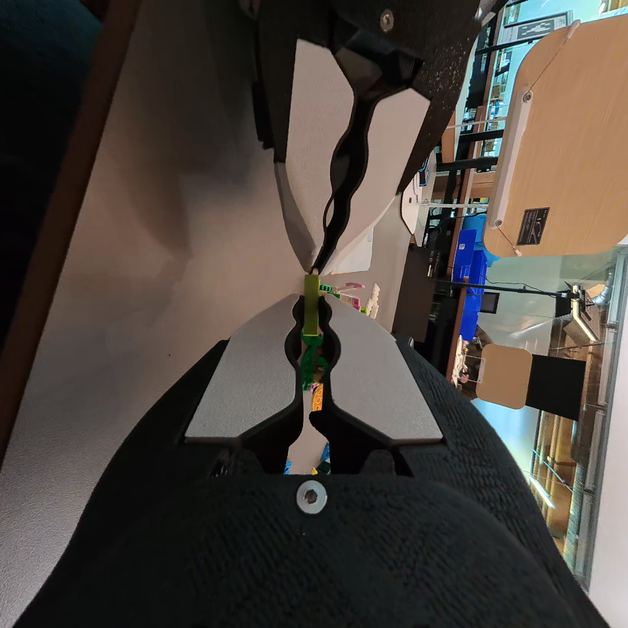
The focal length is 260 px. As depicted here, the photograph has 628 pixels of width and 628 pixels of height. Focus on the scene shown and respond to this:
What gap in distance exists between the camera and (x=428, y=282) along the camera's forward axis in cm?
70.9

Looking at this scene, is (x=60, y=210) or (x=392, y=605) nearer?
(x=392, y=605)

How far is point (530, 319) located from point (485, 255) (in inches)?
77.74

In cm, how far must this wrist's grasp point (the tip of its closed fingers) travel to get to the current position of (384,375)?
7.2

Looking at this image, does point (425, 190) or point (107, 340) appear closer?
point (107, 340)

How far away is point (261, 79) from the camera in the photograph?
3.95 inches

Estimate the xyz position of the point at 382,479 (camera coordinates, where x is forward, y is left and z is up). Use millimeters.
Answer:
(52, -14, -33)

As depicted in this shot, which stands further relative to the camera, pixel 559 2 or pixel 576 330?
pixel 559 2

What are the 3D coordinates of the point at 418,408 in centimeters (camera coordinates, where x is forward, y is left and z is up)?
(7.1, -2.8, -2.5)

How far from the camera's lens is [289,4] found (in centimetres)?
9.2

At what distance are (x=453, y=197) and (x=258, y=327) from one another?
7.827ft

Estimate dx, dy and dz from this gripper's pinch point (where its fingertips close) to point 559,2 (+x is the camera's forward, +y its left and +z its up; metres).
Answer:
(2.895, -2.828, 3.589)

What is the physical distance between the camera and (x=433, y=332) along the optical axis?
187.9cm

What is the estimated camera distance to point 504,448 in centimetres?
6.2

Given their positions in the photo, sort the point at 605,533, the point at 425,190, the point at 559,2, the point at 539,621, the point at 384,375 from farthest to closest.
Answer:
the point at 559,2, the point at 605,533, the point at 425,190, the point at 384,375, the point at 539,621

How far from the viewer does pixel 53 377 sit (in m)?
0.099

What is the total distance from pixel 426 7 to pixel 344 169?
63 millimetres

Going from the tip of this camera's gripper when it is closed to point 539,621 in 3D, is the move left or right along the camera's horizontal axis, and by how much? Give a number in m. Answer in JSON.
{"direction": "right", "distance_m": 0.032}

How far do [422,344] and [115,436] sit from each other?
1.967 metres

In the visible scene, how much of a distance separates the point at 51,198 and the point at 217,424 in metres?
0.099

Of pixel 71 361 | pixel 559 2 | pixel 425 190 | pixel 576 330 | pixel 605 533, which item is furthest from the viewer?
pixel 559 2

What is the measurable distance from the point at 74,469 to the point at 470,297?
2.253 m

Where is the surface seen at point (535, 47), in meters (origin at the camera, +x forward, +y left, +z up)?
(0.391, -0.329, 0.395)

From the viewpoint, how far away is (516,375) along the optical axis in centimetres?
148.1

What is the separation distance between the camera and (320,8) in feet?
0.311

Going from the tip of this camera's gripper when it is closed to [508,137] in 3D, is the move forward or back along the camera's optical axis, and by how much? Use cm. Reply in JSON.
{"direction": "forward", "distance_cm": 30.2}

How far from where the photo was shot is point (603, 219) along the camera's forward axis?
1.578ft
